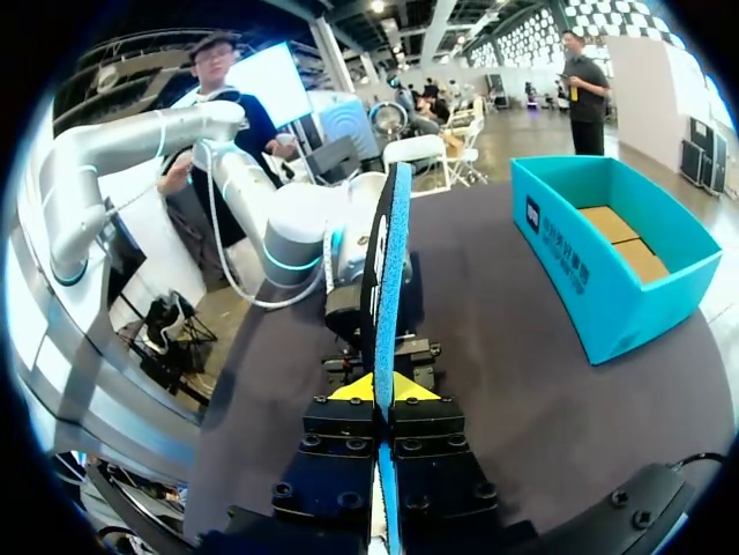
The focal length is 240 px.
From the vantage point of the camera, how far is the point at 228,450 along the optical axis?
0.265 meters

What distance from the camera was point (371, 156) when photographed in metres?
2.813

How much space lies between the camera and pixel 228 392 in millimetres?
358

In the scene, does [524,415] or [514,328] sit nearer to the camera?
[524,415]

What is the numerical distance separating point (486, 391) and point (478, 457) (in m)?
0.082

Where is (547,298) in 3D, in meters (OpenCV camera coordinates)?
(0.247, 0.022, 0.312)

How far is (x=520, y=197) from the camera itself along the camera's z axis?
0.394 metres

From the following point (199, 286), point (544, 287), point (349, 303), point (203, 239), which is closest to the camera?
point (349, 303)

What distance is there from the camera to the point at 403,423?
0.074m

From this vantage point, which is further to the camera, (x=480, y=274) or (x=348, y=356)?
(x=480, y=274)

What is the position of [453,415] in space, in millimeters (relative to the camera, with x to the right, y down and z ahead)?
(24, 47, 75)

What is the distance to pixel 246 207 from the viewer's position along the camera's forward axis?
363mm

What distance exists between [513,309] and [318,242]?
297 mm

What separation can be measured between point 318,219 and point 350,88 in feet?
22.788

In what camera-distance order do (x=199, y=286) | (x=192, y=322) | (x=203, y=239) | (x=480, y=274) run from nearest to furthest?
(x=480, y=274), (x=192, y=322), (x=203, y=239), (x=199, y=286)

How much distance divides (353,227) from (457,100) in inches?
290.10

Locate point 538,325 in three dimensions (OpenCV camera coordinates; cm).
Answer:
(21.4, 5.7, 28.9)

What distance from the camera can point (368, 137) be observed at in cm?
264.0

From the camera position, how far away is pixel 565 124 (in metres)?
3.636

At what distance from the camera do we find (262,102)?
3.685 ft

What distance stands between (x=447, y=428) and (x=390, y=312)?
1.87 inches

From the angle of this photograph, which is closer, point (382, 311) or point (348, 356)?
point (382, 311)

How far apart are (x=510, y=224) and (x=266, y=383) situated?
1.874 ft
